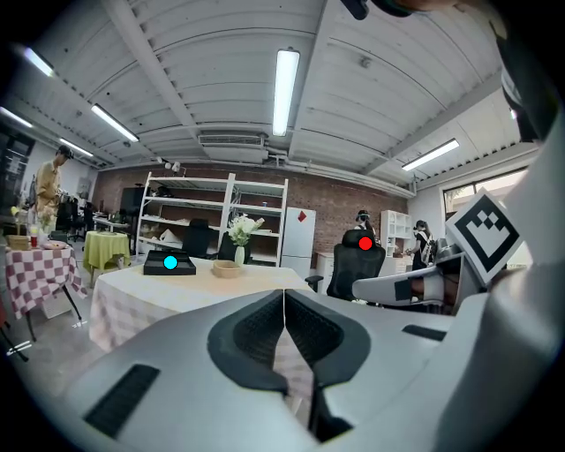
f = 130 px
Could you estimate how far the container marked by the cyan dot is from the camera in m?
About 0.6 m
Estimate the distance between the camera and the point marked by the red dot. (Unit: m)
About 1.2 m
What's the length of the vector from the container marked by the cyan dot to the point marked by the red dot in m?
About 1.5 m
